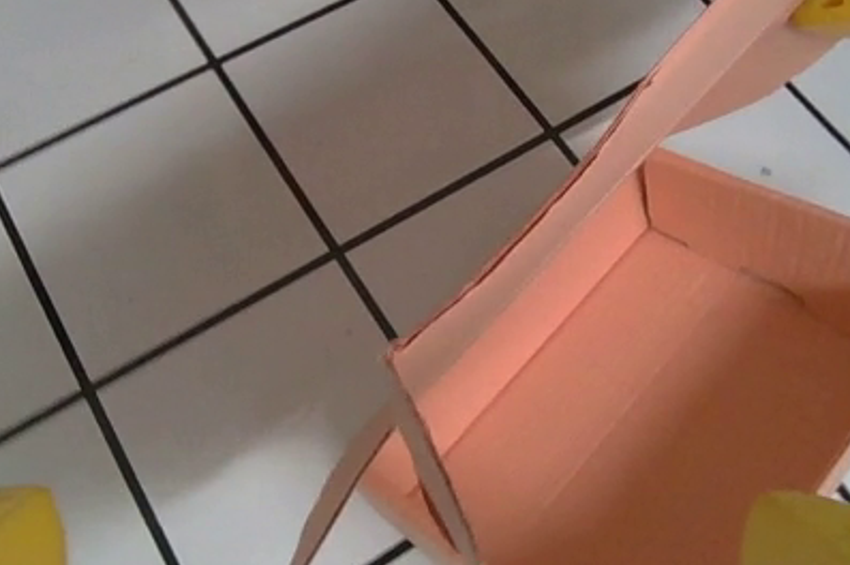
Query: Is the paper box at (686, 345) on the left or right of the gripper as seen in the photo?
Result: right
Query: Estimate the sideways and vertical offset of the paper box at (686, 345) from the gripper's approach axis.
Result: 0.102 m to the right, 0.099 m down
